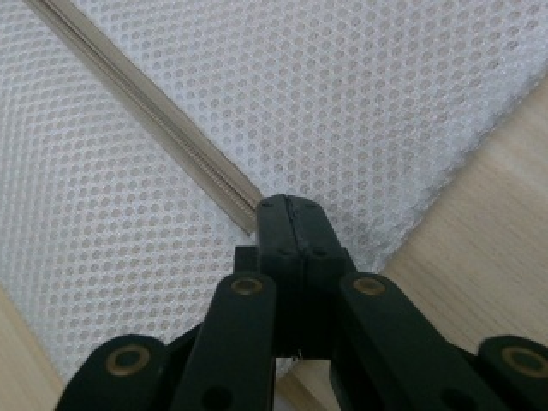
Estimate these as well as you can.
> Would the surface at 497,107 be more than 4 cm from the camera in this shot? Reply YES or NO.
YES.
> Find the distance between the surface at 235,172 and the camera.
11.7 cm.
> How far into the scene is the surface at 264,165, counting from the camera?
11.5 cm.
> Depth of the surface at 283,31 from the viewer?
11.8 cm.
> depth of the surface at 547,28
10.6 cm.
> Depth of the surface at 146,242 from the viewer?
11.9 cm.
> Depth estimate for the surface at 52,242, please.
12.5 cm.
